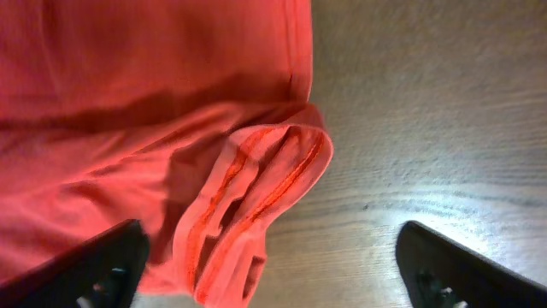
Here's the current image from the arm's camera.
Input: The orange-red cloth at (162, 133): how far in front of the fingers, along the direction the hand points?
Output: Approximately 97 millimetres.
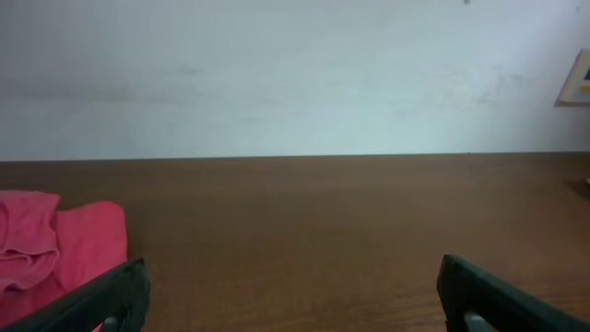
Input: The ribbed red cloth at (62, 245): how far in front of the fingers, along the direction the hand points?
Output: Approximately 174 millimetres.
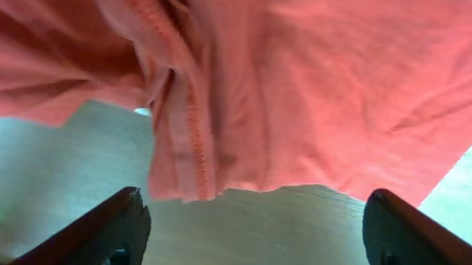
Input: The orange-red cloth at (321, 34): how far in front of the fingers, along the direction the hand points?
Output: Approximately 74 millimetres.
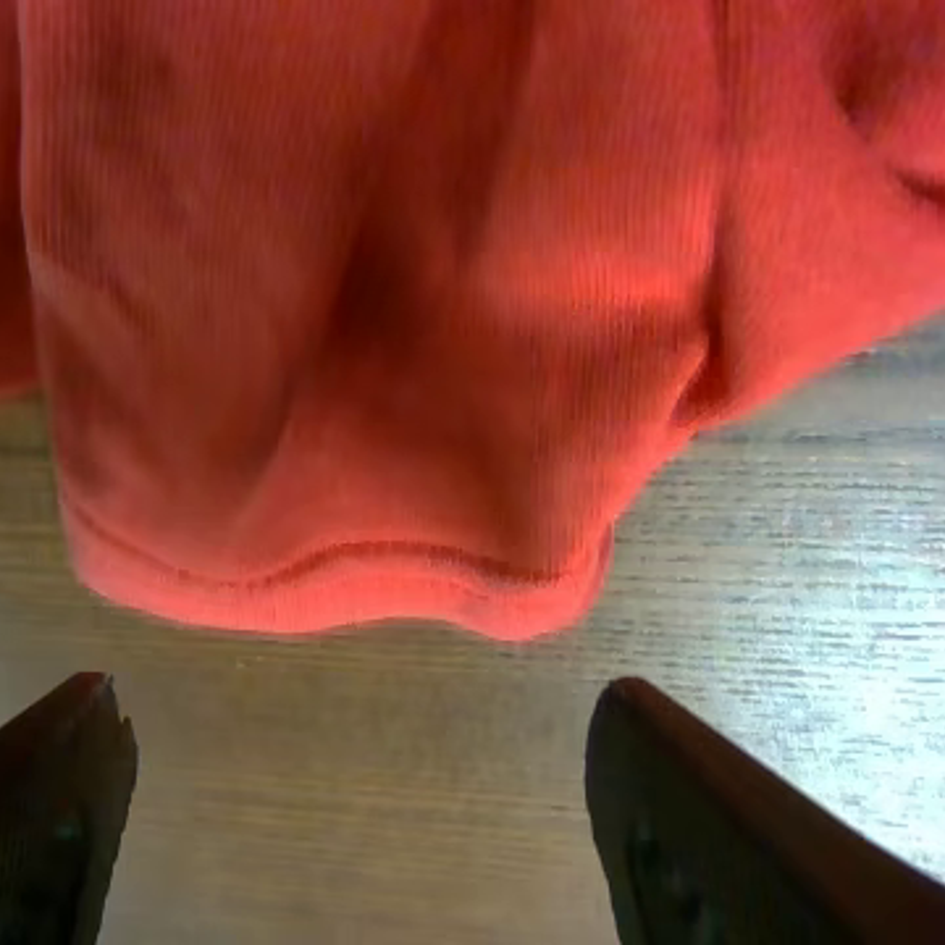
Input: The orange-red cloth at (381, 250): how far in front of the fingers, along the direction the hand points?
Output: Approximately 27 millimetres.
